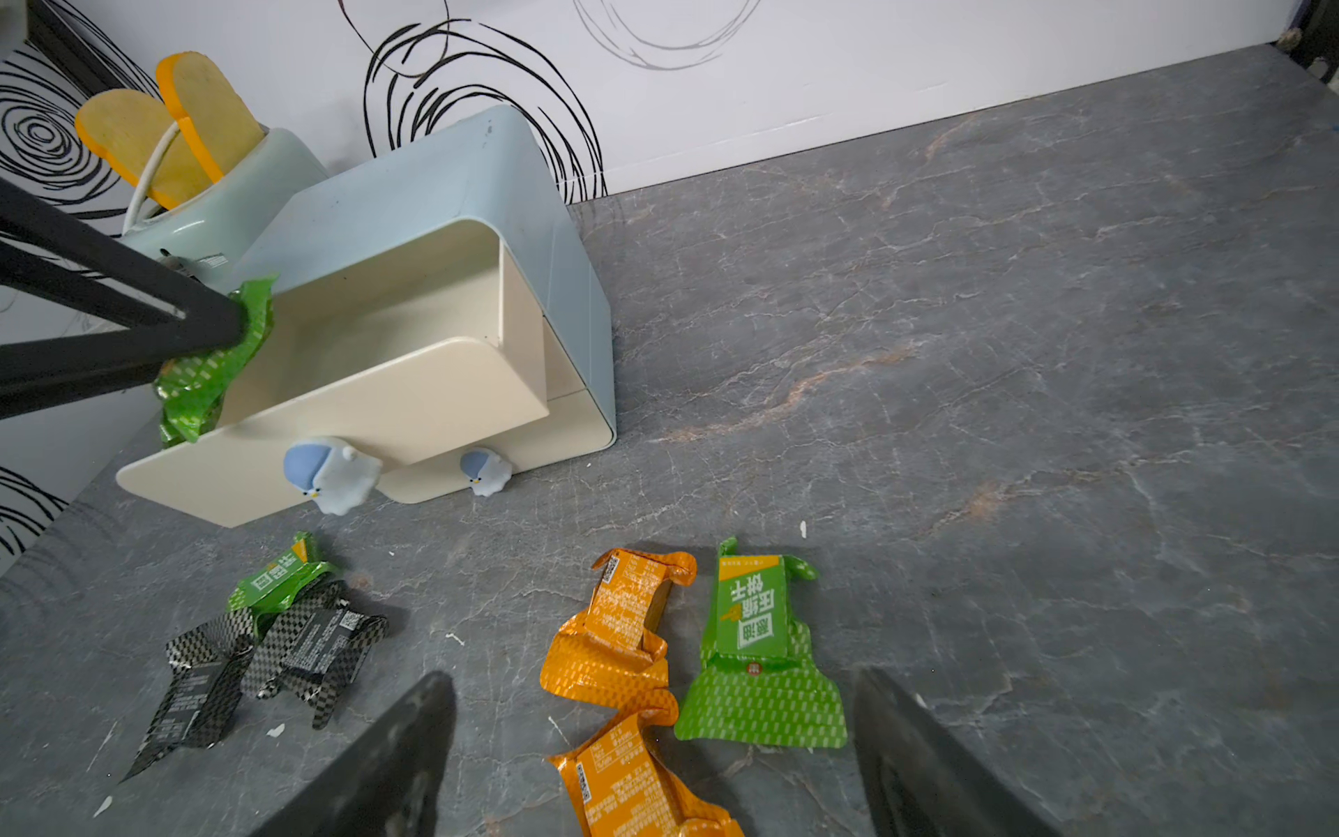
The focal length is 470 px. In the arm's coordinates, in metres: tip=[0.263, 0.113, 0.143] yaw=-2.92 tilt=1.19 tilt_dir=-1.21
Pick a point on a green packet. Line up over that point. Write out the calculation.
Green packet: at (760, 692)
Where the gripper would land: (769, 764)
Error right in the image ≈ 0.002 m
Error up in the image ≈ 0.022 m
Image right, in the arm's axes = (cos(yaw), sin(yaw)) = (cos(-2.92), sin(-2.92)) = (-0.976, -0.220)
Image up, in the arm's axes = (-sin(yaw), cos(yaw)) = (0.220, -0.976)
Move = error right × image right + error up × image up = 0.002 × (-0.976, -0.220) + 0.022 × (0.220, -0.976) = (0.003, -0.022) m
Goal = tip + move = (0.263, 0.113) + (0.003, -0.022) = (0.266, 0.091) m
Distance to move = √(0.003² + (-0.022)²) = 0.022 m
Lined up already (within 0.02 m)? 0.022 ≥ 0.02, so no
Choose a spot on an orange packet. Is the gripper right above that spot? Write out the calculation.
Orange packet: at (607, 664)
Where the gripper would land: (769, 764)
Error right in the image ≈ -0.068 m
Error up in the image ≈ 0.036 m
Image right, in the arm's axes = (cos(yaw), sin(yaw)) = (cos(-2.92), sin(-2.92)) = (-0.976, -0.220)
Image up, in the arm's axes = (-sin(yaw), cos(yaw)) = (0.220, -0.976)
Move = error right × image right + error up × image up = -0.068 × (-0.976, -0.220) + 0.036 × (0.220, -0.976) = (0.074, -0.020) m
Goal = tip + move = (0.263, 0.113) + (0.074, -0.020) = (0.337, 0.093) m
Distance to move = √(0.074² + (-0.020)²) = 0.077 m
Lined up (within 0.02 m)? 0.077 ≥ 0.02, so no
